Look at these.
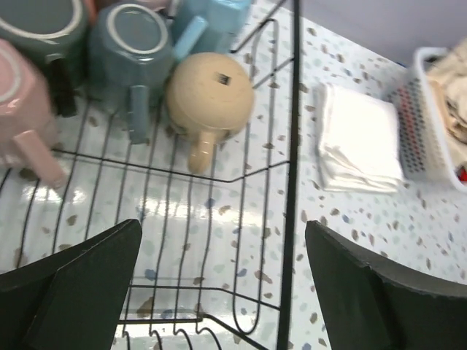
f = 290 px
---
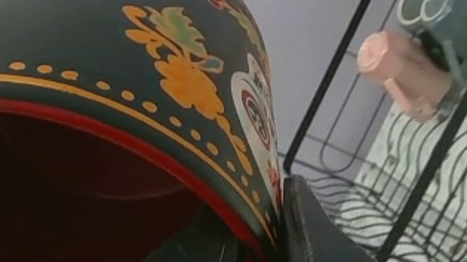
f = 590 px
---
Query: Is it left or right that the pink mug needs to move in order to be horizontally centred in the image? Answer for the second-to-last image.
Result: right
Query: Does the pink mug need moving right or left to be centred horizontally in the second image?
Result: left
